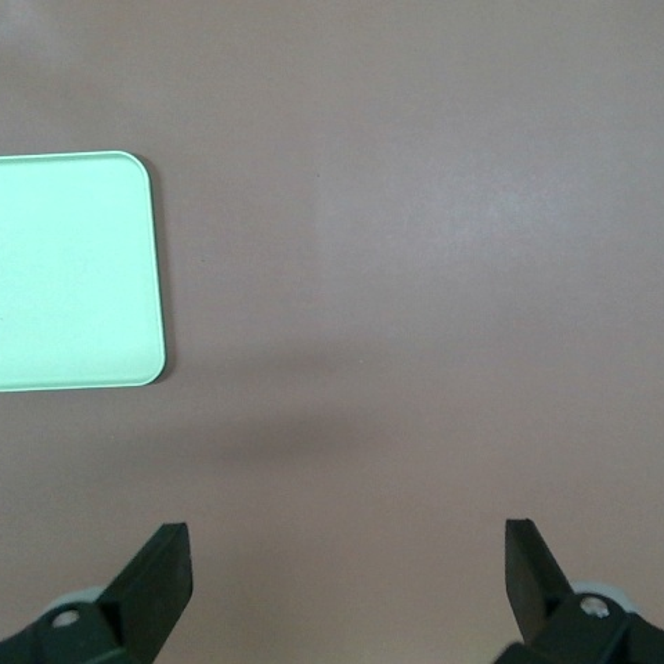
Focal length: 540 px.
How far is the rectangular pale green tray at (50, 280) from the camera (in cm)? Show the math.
True size ≈ 26.8 cm
Opposite edges: (41, 154), (52, 388)
Apparent size = sqrt((52 - 41)^2 + (388 - 154)^2) = 234 px
Depth = focal length * true size / apparent size = 540 * 26.8 / 234 = 61.8 cm
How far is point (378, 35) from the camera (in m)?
0.582
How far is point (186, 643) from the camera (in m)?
0.671
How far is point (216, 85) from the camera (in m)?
0.590
